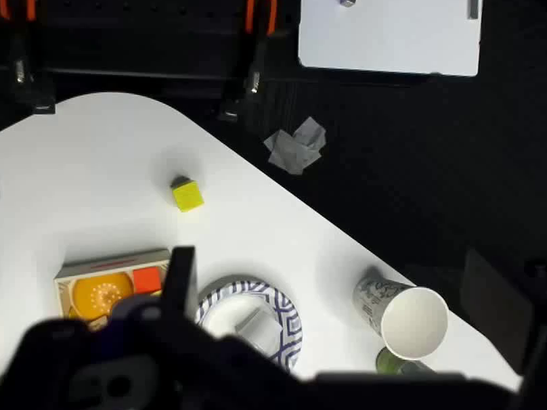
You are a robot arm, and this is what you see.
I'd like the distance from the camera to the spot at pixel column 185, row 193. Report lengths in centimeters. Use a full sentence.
Along the camera's viewing axis, the spot at pixel column 185, row 193 is 59.9 centimeters out.
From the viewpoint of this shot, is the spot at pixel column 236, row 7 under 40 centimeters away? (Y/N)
N.
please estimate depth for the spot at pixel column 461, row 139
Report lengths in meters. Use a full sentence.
In this image, the depth of the spot at pixel column 461, row 139 is roughly 1.780 meters.
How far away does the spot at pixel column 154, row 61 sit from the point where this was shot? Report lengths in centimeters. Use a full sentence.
The spot at pixel column 154, row 61 has a depth from the camera of 51.3 centimeters.
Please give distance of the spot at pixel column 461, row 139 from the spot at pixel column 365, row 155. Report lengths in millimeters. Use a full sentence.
distance from the spot at pixel column 461, row 139 to the spot at pixel column 365, row 155 is roughly 356 millimeters
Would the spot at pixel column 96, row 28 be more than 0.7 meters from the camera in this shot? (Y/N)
N.
